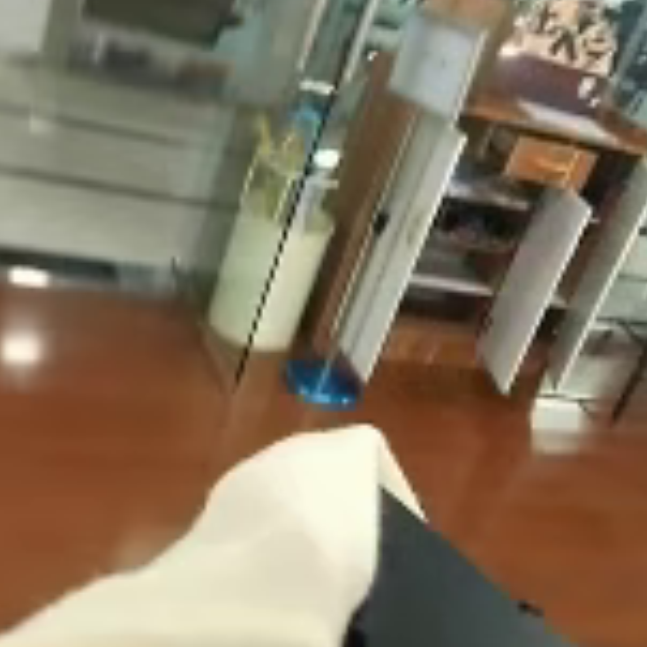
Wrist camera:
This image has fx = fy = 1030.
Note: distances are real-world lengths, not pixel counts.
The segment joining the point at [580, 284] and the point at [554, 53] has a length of 0.63 m.
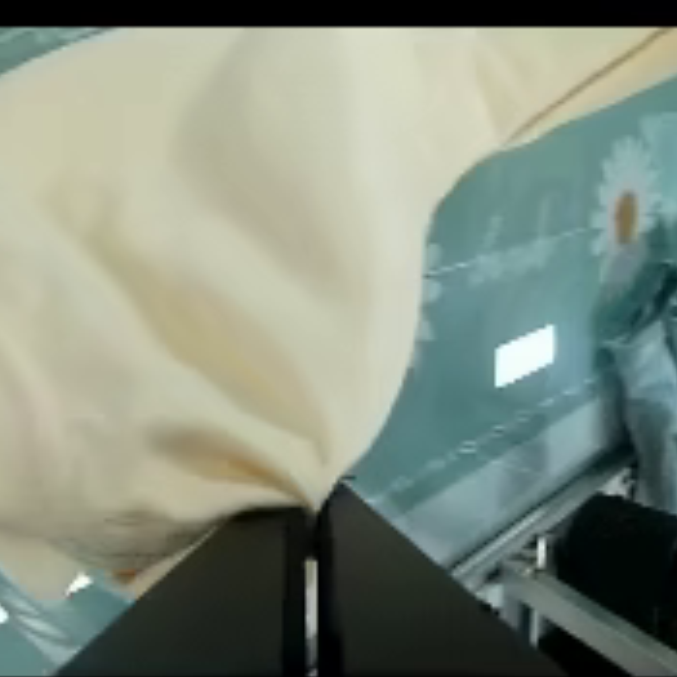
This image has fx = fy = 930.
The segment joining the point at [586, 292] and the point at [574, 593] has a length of 0.21 m.
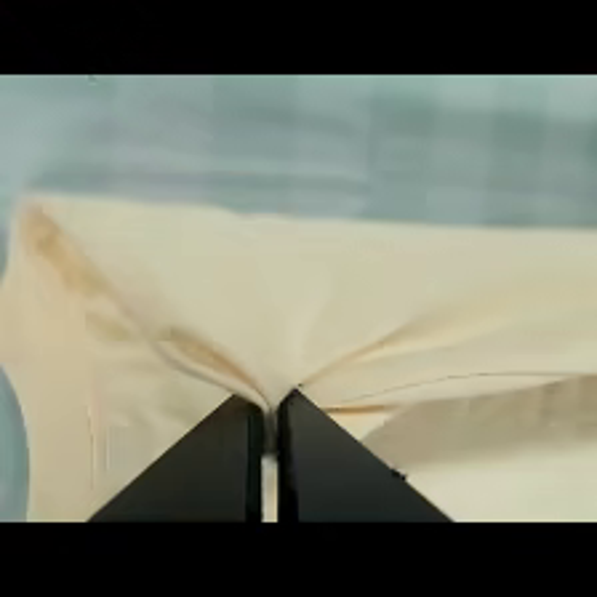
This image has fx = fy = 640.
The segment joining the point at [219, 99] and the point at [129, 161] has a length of 0.04 m.
